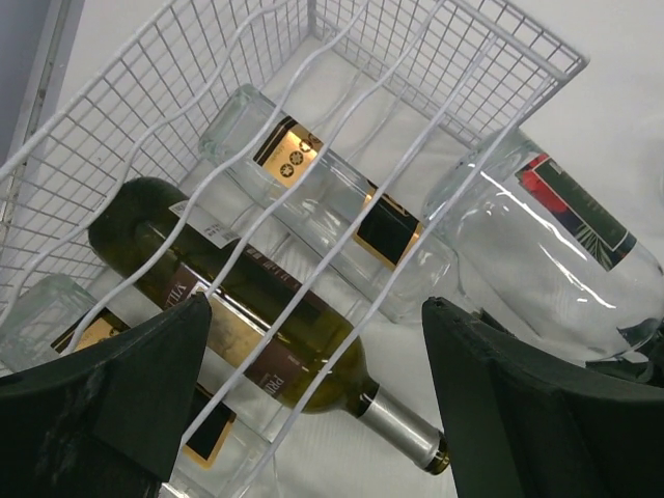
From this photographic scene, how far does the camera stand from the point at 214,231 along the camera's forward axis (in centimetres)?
28.8

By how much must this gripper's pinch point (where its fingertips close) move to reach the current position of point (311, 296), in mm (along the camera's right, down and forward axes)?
(-10, 11, 137)

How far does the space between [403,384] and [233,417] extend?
0.464ft

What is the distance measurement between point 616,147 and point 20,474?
0.463 m

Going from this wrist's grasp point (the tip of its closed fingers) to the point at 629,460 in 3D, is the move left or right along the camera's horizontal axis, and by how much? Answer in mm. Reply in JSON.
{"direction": "right", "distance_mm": 45}

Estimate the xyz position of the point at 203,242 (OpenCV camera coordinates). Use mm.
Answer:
(-89, -8, 276)

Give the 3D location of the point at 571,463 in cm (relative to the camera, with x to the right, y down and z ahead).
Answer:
(3.6, 3.2, 6.1)

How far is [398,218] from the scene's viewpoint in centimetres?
27.3

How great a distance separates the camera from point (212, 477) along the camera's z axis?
305 mm

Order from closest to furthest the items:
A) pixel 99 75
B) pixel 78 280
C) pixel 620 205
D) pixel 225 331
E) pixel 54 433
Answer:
pixel 54 433 < pixel 99 75 < pixel 225 331 < pixel 78 280 < pixel 620 205

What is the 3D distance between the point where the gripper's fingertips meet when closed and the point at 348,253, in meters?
0.124

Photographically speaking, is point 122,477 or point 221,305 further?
point 221,305

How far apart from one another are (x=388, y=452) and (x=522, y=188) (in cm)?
22.8

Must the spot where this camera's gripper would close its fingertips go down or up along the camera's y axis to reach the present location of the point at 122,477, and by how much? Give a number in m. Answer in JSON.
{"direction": "down", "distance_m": 0.030}

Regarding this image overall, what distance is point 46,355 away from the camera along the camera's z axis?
0.868 feet

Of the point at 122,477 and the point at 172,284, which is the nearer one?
the point at 122,477

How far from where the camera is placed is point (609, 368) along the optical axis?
25.6 centimetres

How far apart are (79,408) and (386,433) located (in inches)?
9.55

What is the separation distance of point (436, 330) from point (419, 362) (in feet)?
0.727

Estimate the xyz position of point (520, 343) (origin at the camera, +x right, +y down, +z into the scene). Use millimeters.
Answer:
(45, 22, 97)

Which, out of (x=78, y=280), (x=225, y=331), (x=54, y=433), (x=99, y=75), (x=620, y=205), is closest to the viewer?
(x=54, y=433)

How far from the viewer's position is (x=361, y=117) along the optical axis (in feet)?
1.212

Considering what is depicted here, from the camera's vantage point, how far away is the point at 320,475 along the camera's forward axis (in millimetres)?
323

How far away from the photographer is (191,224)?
282 mm

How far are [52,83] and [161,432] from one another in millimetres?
390

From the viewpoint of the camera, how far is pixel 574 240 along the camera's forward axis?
25.1 centimetres

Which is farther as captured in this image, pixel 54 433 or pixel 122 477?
pixel 122 477
